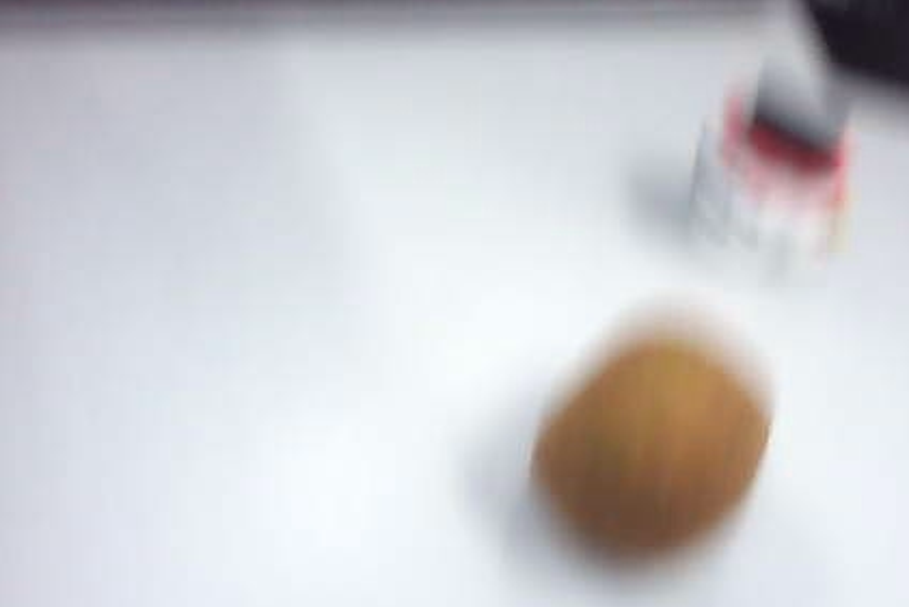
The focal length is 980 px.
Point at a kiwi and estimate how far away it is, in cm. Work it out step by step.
Pixel: (648, 456)
Endpoints: (574, 529), (732, 372)
Apparent size = sqrt((732 - 574)**2 + (529 - 372)**2) = 223 px
True size ~ 5.4 cm
Distance from the camera = focal length * true size / apparent size = 980 * 5.4 / 223 = 23.7 cm
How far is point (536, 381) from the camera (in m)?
0.285
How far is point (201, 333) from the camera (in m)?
0.258
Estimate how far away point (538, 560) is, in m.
0.244
